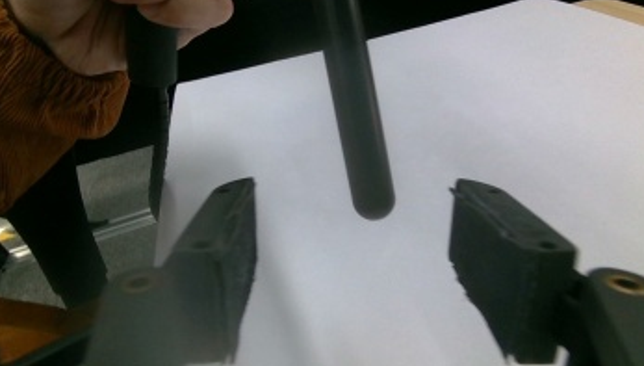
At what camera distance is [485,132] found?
0.323 metres

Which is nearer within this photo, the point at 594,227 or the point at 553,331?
the point at 553,331

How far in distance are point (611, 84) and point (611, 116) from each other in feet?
0.176

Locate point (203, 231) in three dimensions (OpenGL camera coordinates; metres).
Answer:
(-0.023, -0.009, -0.079)

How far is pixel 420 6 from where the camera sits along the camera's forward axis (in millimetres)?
861

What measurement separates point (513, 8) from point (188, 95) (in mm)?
427

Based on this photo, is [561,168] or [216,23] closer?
[216,23]

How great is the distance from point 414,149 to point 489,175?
6.1 cm

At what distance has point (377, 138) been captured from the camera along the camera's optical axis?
4.39 inches

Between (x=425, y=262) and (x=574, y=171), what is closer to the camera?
(x=425, y=262)

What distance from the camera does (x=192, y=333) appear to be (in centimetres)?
7.6

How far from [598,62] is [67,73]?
43.3 centimetres

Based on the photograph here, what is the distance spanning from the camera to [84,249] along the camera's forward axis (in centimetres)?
46.2

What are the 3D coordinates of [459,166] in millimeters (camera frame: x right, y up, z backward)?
(101, 12, -296)

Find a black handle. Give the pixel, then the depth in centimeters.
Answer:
(353, 119), 10.9 centimeters

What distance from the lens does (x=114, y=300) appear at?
0.211 ft

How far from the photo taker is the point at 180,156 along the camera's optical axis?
0.371 metres

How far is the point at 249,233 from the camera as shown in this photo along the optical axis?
9.6cm
